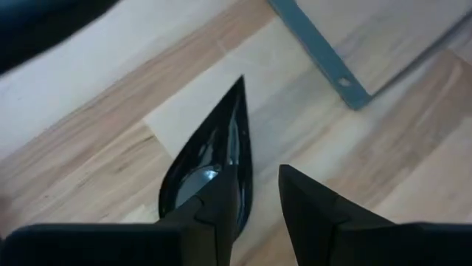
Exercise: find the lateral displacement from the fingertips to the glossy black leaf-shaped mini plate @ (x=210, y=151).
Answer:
0.025 meters left
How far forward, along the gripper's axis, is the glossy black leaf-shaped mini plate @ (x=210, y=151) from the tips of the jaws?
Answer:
0.022 meters
